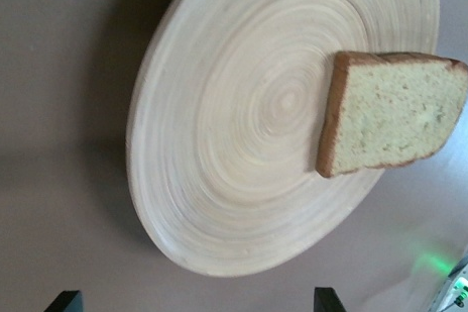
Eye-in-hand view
Wrist image vertical direction from the gripper's centerline for the bread at (395,104):
up
the bread at (395,104) lateral side relative to the gripper:
right
the bread at (395,104) ahead of fingertips along the gripper's pointing direction:
19.3 centimetres
